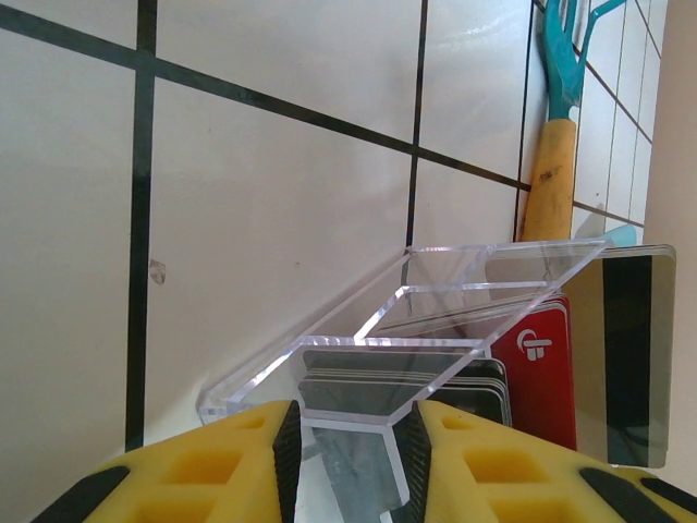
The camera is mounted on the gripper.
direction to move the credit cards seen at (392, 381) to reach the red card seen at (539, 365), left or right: right
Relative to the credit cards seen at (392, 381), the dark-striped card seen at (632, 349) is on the right in the image.
